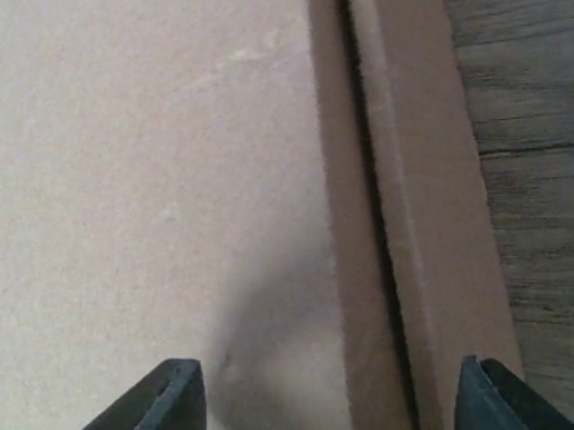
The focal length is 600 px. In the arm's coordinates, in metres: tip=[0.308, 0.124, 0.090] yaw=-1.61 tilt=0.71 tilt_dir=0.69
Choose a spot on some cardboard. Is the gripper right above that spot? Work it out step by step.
Cardboard: pixel (99, 165)
Spot straight below the gripper: (330, 394)
Offset right in the image ≈ -0.053 m
Offset up in the image ≈ 0.038 m
Image right, in the arm's axes = (cos(yaw), sin(yaw)) = (cos(-1.61), sin(-1.61)) = (-0.039, -0.999)
Image up, in the arm's axes = (-sin(yaw), cos(yaw)) = (0.999, -0.039)
Move = offset right × image right + offset up × image up = -0.053 × (-0.039, -0.999) + 0.038 × (0.999, -0.039) = (0.040, 0.051) m
New position = tip + move = (0.308, 0.124) + (0.040, 0.051) = (0.348, 0.175) m
Distance to move = √(0.040² + 0.051²) = 0.065 m
Lined up (within 0.02 m)? 0.065 ≥ 0.02, so no
